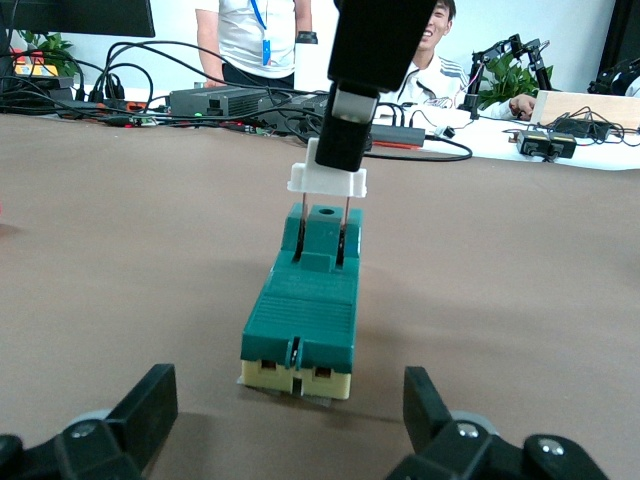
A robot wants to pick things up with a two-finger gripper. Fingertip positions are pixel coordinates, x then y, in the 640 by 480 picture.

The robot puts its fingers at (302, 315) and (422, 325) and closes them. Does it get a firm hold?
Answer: No

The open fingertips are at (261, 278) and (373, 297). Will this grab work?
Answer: Yes

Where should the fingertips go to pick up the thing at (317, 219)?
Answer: [[248, 289], [380, 304]]

